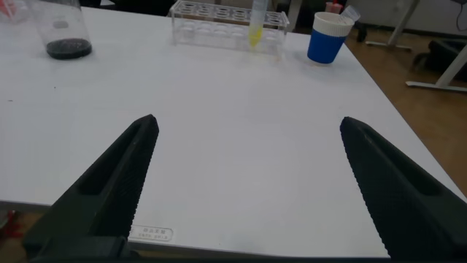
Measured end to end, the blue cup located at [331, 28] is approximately 100 millimetres.
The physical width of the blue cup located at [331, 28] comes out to 64 millimetres.
